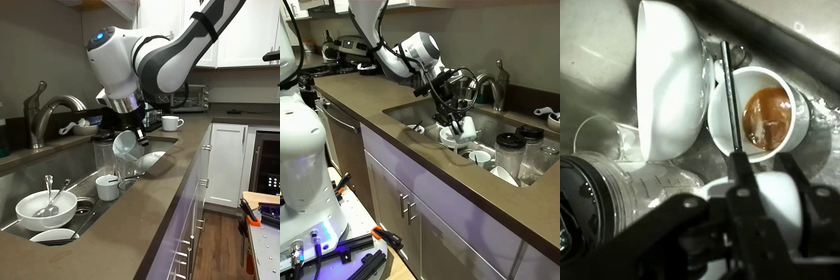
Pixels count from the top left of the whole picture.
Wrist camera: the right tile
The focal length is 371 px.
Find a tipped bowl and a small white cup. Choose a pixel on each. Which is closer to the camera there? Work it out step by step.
Tipped bowl: pixel (672, 82), depth: about 31.9 cm
Small white cup: pixel (765, 117), depth: about 38.9 cm
Comparison: 31.9 < 38.9
Closer: tipped bowl
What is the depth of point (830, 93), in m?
0.38
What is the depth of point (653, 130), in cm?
33.2
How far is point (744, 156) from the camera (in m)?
0.16
